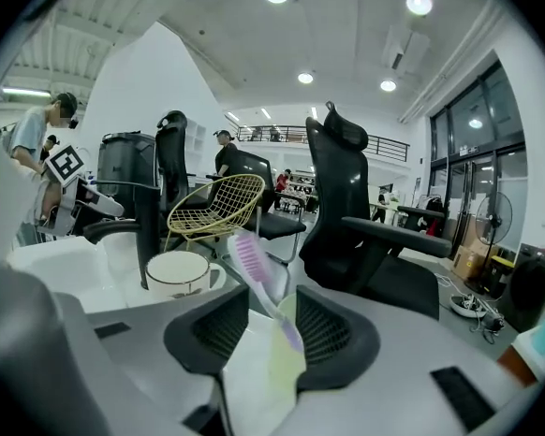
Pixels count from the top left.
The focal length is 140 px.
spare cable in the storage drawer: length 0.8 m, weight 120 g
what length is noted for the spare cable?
0.8 m
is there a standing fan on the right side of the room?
yes, there's a standing fan over on the right.
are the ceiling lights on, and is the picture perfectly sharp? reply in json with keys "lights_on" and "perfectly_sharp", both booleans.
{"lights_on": true, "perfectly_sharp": false}
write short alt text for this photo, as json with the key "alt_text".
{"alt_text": "wide-angle view from a gripper in a bright indoor workspace, with a brush, a mug, chairs and people in the background"}
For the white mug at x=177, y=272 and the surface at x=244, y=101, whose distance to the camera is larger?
surface at x=244, y=101
